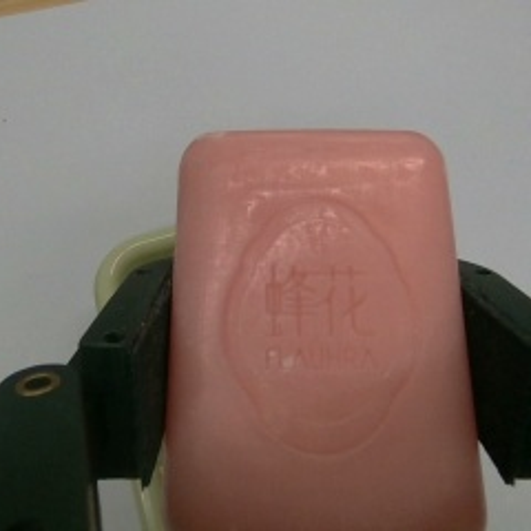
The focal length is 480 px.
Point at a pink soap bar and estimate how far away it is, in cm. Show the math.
Position in the image: (319, 423)
Endpoints: (173, 330), (463, 330)
Size in pixels = 463 - 173 = 290 px
Physical size ≈ 5.0 cm
Depth = focal length * physical size / size in pixels = 480 * 5.0 / 290 = 8.3 cm
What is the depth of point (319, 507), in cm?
7.3
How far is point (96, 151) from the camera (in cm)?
23.7
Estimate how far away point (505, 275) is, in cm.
20.6
